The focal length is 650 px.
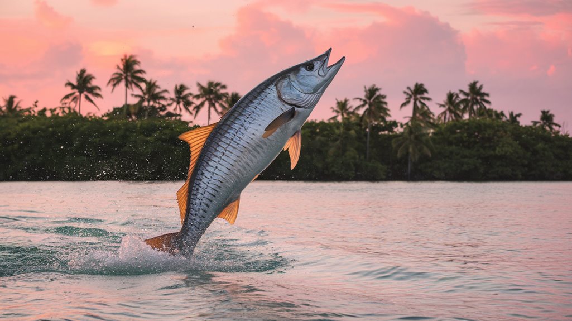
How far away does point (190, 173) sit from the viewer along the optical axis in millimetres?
6715

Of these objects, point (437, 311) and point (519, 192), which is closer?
point (437, 311)

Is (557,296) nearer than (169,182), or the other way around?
(557,296)

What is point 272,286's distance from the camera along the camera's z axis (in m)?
8.23

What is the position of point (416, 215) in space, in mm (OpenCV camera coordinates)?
(4761, 2002, 23906)

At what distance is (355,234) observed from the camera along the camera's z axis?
16375mm

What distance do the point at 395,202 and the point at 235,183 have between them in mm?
27290

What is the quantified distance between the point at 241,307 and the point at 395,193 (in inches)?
1500

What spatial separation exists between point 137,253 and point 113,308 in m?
2.66

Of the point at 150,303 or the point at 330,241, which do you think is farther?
the point at 330,241

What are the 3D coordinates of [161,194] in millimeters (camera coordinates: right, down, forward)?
(-6766, 1851, 35500)

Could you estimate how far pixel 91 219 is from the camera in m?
18.1

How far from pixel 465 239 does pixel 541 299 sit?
775 centimetres

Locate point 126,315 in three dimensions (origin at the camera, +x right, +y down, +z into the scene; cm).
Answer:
(-157, 152, 643)

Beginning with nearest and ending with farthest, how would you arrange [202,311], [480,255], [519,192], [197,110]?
[202,311] → [480,255] → [519,192] → [197,110]

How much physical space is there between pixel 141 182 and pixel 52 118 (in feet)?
57.1

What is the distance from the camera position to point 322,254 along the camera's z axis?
1193cm

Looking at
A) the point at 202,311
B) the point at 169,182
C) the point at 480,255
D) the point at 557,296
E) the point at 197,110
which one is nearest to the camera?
the point at 202,311

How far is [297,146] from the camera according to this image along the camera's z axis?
6.60 metres

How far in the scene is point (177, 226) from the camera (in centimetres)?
1750

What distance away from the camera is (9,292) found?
7.47m

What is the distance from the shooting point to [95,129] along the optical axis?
69000 millimetres

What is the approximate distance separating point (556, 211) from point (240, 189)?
22.9 metres
